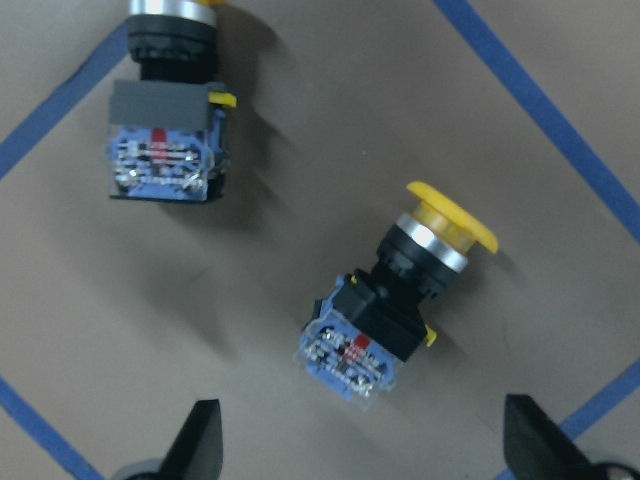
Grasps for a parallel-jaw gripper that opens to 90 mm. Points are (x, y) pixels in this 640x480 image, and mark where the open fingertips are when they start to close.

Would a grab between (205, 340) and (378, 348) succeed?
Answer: No

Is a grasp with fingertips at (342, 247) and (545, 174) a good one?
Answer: No

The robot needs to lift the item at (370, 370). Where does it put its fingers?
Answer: [[325, 244], [454, 338]]

